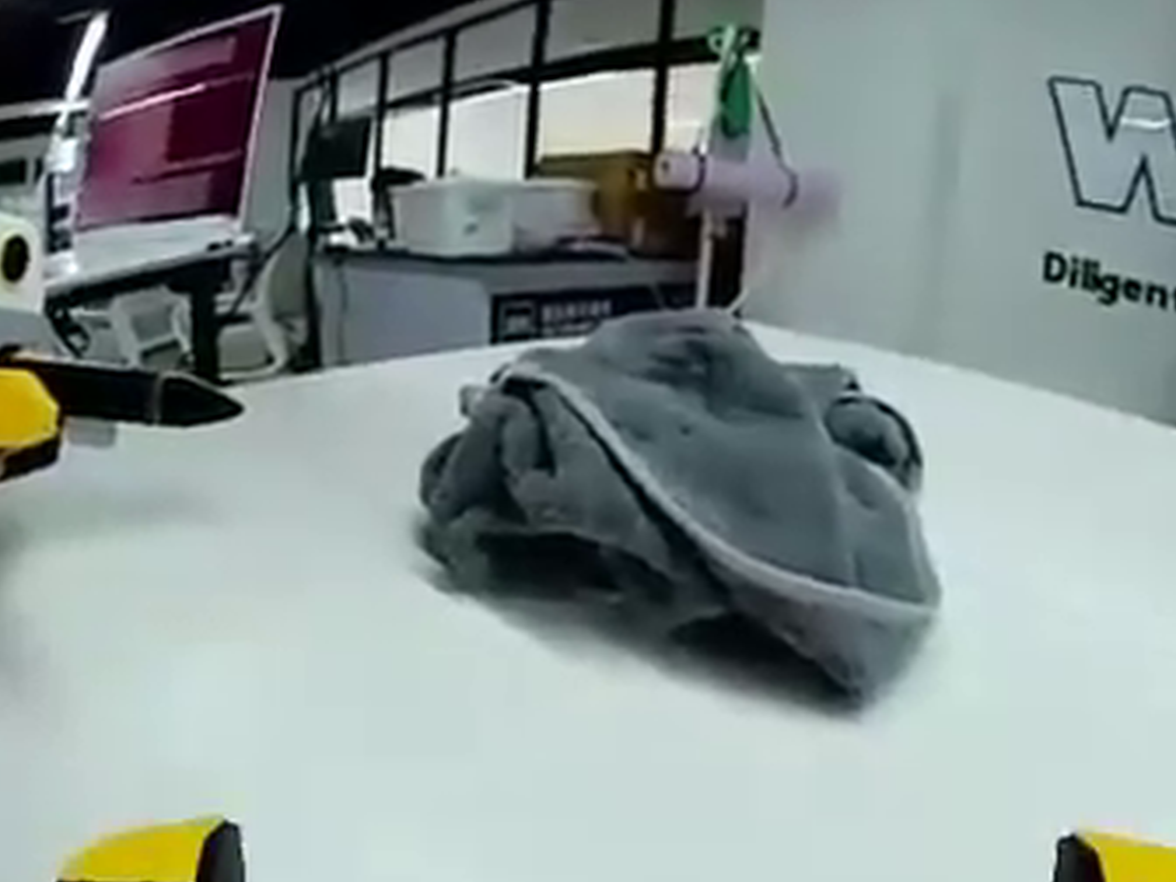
In the frame, which way do you look from the towel at (698,491) to find the monitor: down or up?

Up

Can you confirm whether the towel at (698,491) is narrower than 4.4 in? (yes/no)

No

Left or right: in which direction does the monitor need to move to be horizontally centred, with the camera kept still?

Right

Which horizontal direction does the monitor take toward the towel at (698,491) in this image, right or left?

Right

in terms of distance from the camera, is the towel at (698,491) farther or closer than the monitor?

Closer

